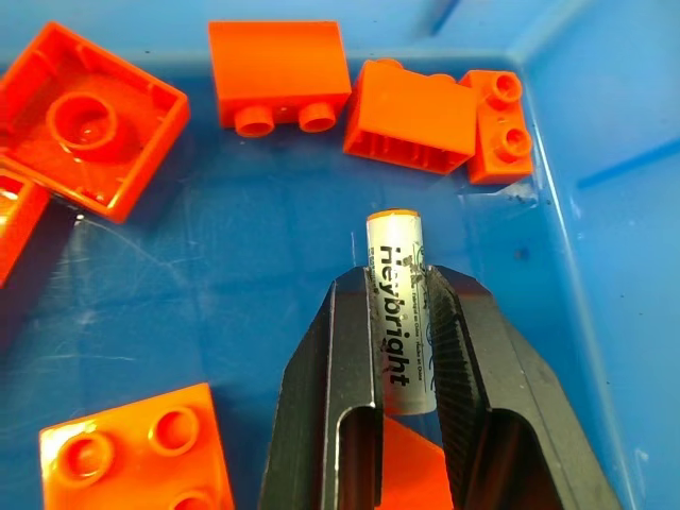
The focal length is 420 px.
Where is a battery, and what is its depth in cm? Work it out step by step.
Pixel: (400, 308)
Edges: (392, 211), (409, 414)
Size in pixels = sqrt((409 - 392)^2 + (414 - 211)^2) = 204 px
Actual size ≈ 5.0 cm
Distance = focal length * actual size / size in pixels = 420 * 5.0 / 204 = 10.3 cm
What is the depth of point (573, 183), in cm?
13.7
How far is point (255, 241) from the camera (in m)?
0.11
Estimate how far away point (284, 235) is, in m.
0.12
